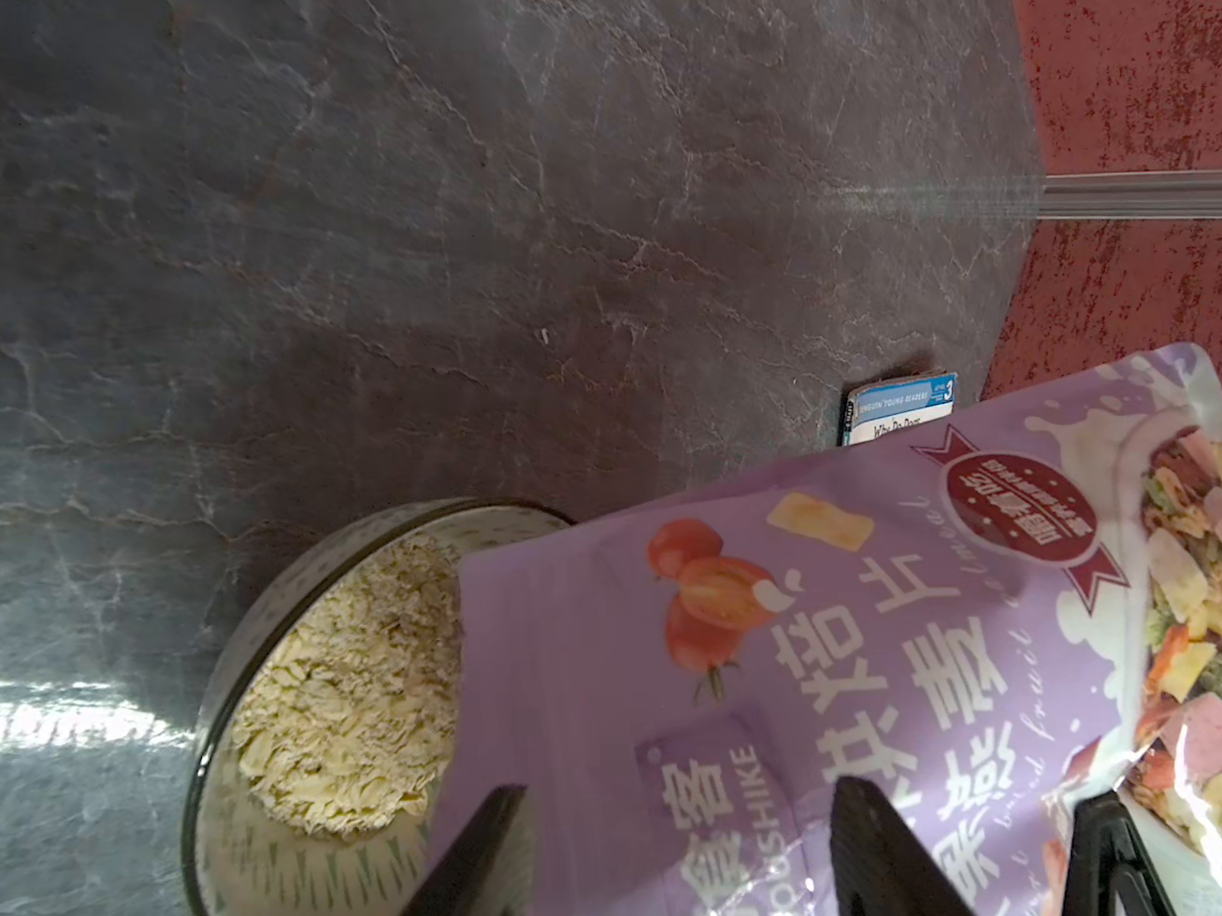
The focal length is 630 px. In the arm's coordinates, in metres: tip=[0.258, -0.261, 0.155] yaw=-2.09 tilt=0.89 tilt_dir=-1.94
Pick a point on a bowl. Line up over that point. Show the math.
Bowl: at (294, 898)
Going straight down, the gripper lands at: (364, 580)
Error right in the image ~ -0.032 m
Error up in the image ~ -0.065 m
Image right, in the arm's axes = (cos(yaw), sin(yaw)) = (cos(-2.09), sin(-2.09)) = (-0.496, -0.868)
Image up, in the arm's axes = (-sin(yaw), cos(yaw)) = (0.868, -0.496)
Move = error right * image right + error up * image up = -0.032 * (-0.496, -0.868) + (-0.065) * (0.868, -0.496) = (-0.041, 0.060) m
Goal = tip + move = (0.258, -0.261) + (-0.041, 0.060) = (0.217, -0.201) m
Distance to move = sqrt((-0.041)**2 + 0.060**2) = 0.073 m
Lined up to begin with (within 0.02 m)? 0.073 >= 0.02, so no
